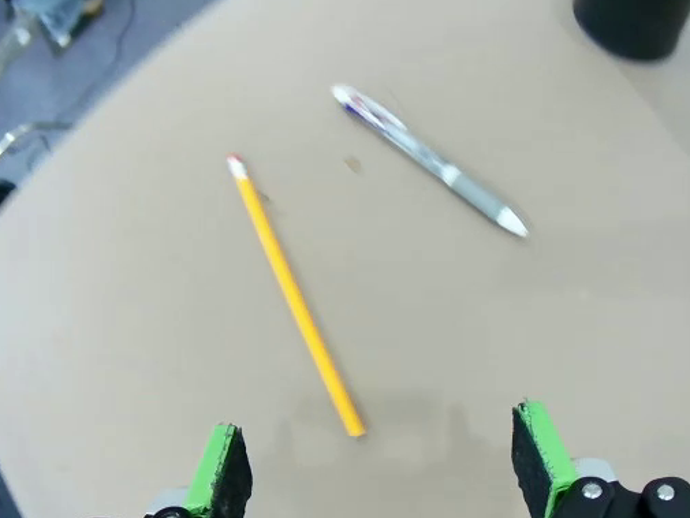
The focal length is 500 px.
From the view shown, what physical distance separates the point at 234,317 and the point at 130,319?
79mm

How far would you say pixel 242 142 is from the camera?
1.046 ft

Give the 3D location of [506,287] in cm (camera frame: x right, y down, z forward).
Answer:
(8.9, 1.5, 26.4)

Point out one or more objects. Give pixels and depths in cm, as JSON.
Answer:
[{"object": "holder", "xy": [637, 2], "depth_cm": 22.2}, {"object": "silver pen", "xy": [432, 160], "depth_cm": 27.8}, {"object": "pencil", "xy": [295, 298], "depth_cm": 28.4}]

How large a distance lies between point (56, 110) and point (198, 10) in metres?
0.644

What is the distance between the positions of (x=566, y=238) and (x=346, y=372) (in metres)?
0.146

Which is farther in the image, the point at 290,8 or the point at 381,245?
the point at 290,8

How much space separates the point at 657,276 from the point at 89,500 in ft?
1.316

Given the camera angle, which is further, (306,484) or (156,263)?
(156,263)

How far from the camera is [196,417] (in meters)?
0.287

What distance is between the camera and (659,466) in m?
0.222

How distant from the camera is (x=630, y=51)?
0.263 m

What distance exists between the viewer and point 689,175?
0.251 m

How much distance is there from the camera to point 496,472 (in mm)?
243

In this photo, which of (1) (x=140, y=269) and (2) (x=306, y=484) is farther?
(1) (x=140, y=269)

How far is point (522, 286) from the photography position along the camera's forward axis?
0.859 feet

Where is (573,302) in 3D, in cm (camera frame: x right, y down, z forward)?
(12.6, 2.3, 25.4)

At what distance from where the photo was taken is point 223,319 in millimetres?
296
